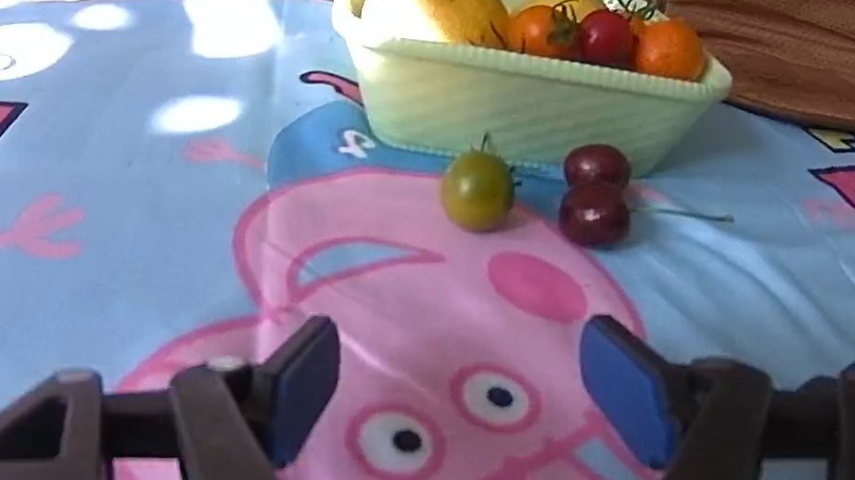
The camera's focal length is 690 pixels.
(1) Is it wrong to say that the orange at (669, 48) sits left of the green tomato at (477, 191) from the camera's point of view?
A: yes
B: no
Solution: A
(2) If the photo were rotated 90 degrees counterclockwise, would the orange at (669, 48) appear below or above the yellow fruit at (436, 3)?
A: below
B: above
Solution: B
